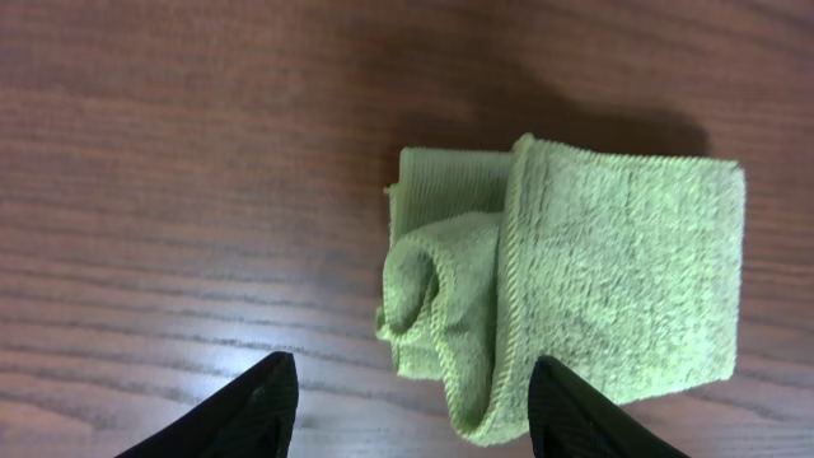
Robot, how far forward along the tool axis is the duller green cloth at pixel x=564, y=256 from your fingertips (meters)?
Around 0.057 m.
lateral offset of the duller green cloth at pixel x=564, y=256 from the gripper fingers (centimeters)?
5.6 cm to the right.
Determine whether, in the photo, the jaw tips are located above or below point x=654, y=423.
Above.
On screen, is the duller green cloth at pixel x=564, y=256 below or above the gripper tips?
Above.
